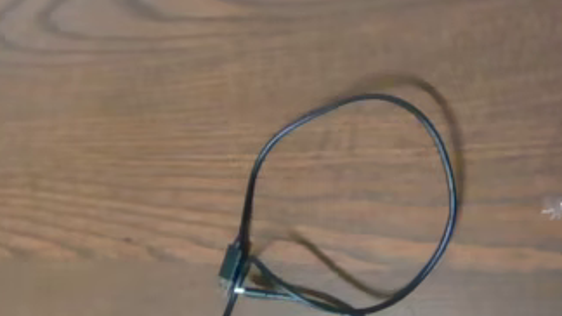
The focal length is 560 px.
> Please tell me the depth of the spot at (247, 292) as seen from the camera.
17 inches
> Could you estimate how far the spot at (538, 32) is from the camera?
16 inches
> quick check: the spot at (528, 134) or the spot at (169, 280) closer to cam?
The spot at (528, 134)
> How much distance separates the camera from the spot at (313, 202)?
17 inches
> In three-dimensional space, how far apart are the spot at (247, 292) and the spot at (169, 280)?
3 inches
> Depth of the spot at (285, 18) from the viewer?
19 inches
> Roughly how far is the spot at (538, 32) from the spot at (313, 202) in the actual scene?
8 inches
